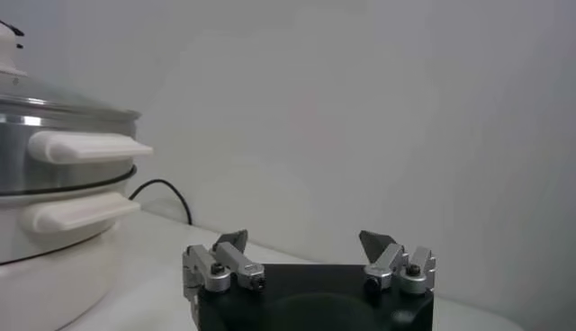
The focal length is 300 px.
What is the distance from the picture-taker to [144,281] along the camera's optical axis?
396mm

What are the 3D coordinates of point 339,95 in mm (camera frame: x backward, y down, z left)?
(-508, -122, -83)

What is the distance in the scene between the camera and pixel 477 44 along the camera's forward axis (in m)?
0.438

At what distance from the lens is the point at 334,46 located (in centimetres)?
50.4

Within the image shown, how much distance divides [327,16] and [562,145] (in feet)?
1.328

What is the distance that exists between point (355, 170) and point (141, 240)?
38.9 cm

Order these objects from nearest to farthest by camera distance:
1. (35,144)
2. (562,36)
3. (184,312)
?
(35,144) < (184,312) < (562,36)

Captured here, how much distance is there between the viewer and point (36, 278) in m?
0.248

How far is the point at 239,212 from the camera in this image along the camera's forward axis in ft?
1.913

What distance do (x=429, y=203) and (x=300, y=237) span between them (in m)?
0.232

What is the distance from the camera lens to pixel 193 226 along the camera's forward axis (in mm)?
614

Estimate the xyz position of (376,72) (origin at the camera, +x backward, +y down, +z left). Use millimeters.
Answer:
(-486, -156, -141)

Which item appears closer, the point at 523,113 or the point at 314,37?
the point at 523,113

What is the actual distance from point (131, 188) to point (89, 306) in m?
0.382

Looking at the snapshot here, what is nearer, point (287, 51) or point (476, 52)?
point (476, 52)

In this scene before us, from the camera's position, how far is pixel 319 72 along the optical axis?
51.6 centimetres

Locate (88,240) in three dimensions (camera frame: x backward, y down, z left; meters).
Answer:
(-0.293, 0.074, 0.203)

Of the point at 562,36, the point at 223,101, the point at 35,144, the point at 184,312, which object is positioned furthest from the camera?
the point at 223,101

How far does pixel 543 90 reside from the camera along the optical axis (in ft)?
1.368

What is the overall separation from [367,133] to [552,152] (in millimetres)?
261

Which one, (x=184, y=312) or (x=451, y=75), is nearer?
(x=184, y=312)

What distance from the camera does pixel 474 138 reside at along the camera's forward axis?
44.9 cm

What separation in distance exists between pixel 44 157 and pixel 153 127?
0.427 m
